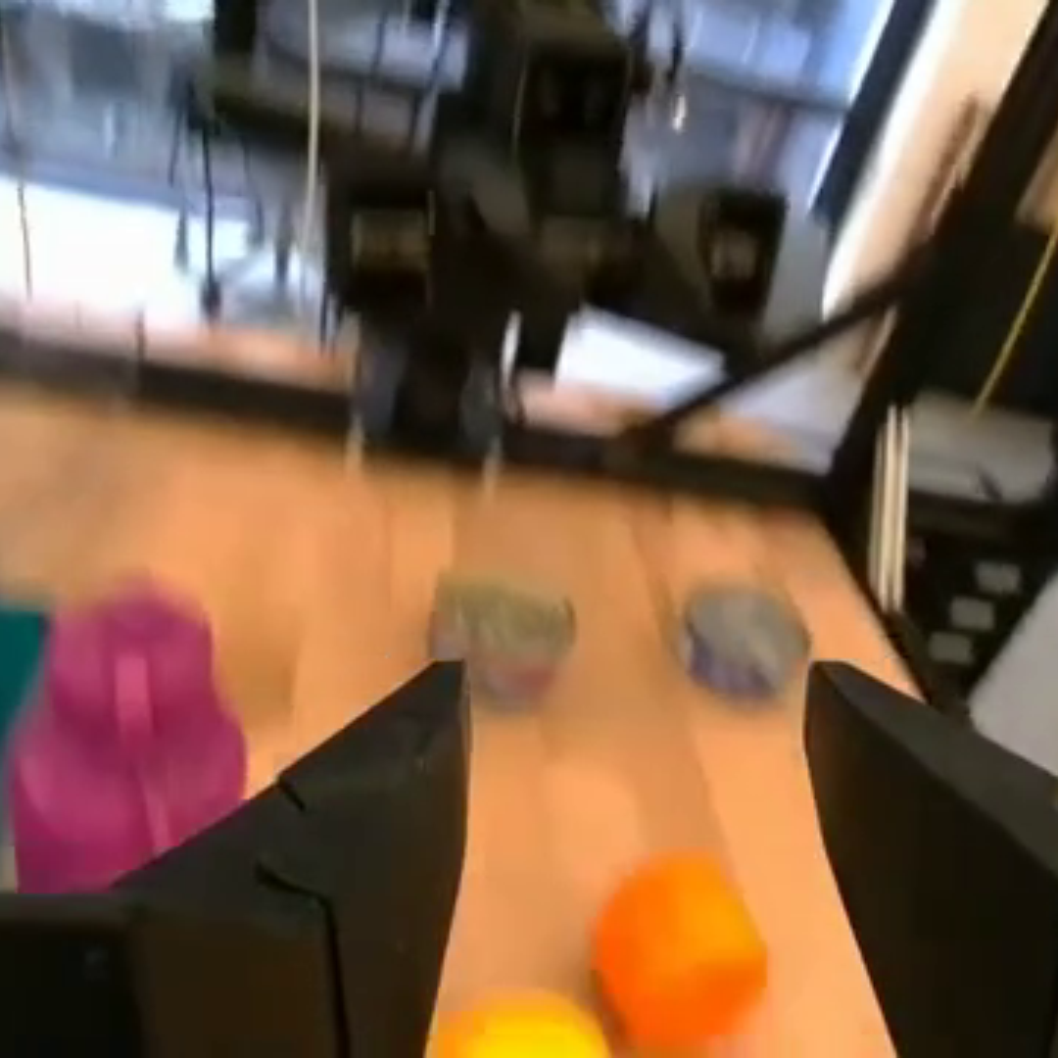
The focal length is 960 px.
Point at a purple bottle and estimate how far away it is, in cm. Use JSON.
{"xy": [130, 739], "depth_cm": 27.4}
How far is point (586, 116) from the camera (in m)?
0.432
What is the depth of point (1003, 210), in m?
0.685
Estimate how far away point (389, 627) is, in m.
0.590
